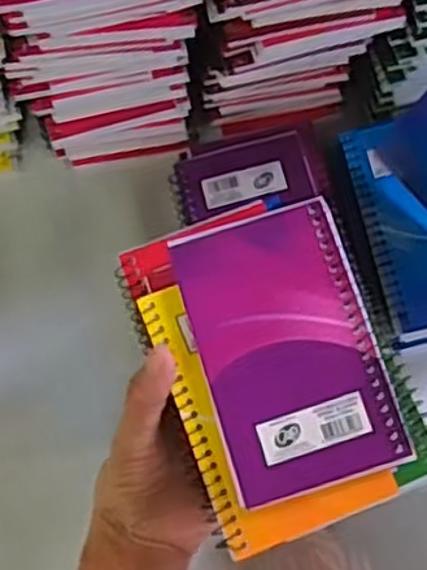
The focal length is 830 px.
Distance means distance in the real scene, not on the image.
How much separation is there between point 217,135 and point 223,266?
0.604ft

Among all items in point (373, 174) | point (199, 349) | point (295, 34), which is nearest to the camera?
point (199, 349)

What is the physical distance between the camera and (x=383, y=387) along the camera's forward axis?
0.380 meters

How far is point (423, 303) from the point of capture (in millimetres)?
487

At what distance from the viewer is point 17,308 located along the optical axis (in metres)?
0.543

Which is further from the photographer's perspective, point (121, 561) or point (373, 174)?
point (373, 174)

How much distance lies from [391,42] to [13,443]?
1.083ft

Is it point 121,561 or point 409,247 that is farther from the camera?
point 409,247

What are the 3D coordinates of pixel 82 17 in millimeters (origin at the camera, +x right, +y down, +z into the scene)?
(-66, -136, 419)

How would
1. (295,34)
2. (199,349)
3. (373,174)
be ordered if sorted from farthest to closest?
1. (373,174)
2. (295,34)
3. (199,349)

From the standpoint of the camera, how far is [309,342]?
1.283 feet

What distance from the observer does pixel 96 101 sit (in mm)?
500

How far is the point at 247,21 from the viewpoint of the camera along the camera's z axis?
1.408 feet

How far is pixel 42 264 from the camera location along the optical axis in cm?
54.8

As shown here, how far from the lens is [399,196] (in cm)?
49.5

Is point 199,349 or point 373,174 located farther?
point 373,174

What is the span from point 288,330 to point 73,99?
0.204 metres

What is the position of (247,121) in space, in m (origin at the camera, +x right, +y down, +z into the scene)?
(0.023, -0.111, 0.559)

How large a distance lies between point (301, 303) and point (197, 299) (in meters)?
0.050

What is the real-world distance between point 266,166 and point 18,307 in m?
0.184

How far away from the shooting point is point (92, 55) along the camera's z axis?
1.488 ft

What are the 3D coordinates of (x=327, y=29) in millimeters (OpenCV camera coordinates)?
(62, -139, 445)

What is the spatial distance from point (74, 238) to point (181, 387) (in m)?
0.185
